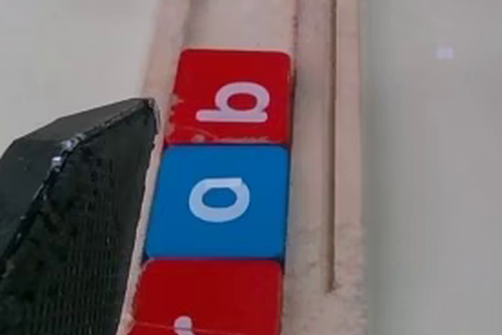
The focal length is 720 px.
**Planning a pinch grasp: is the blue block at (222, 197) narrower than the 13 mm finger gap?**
no

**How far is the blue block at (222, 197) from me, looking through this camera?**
Looks like 168 mm.

